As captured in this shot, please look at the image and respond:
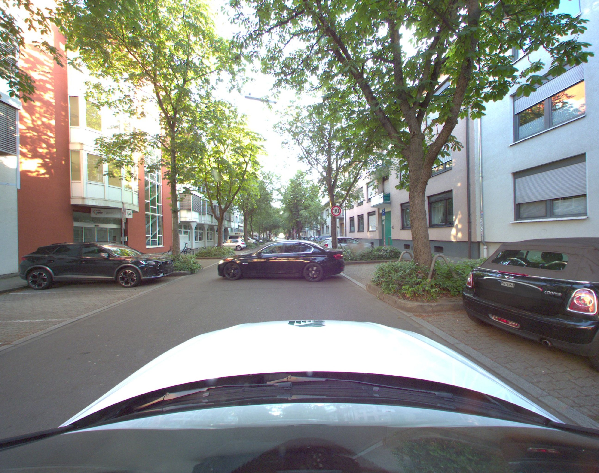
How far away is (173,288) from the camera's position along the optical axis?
282 inches

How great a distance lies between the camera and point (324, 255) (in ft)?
25.4

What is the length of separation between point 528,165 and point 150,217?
2386cm

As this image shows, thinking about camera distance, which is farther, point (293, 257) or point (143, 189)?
point (143, 189)

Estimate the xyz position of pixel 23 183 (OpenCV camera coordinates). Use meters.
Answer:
(-12.06, -2.21, 9.65)

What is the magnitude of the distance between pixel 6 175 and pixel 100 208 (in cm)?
447

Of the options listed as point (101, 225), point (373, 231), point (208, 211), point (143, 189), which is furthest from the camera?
point (208, 211)

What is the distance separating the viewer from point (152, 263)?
8065 millimetres

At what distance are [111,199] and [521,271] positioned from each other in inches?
686

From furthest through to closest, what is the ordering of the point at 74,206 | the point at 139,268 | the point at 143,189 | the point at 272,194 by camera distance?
the point at 272,194 > the point at 143,189 > the point at 74,206 > the point at 139,268

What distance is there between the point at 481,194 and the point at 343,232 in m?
24.5

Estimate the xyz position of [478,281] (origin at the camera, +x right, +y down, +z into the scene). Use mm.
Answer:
(2659, 698, 3403)

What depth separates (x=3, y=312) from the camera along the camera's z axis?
5098mm

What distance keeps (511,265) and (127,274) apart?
1001cm

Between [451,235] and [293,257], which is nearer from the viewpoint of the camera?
[293,257]

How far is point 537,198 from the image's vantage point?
801cm

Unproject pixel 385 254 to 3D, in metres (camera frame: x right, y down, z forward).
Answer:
(4.63, 1.09, 12.69)

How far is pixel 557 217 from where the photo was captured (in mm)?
7446

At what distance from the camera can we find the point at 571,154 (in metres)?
6.95

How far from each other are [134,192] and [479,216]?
1991 centimetres

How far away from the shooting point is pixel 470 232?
1058 centimetres

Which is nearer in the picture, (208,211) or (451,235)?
(451,235)

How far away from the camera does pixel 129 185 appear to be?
53.7ft
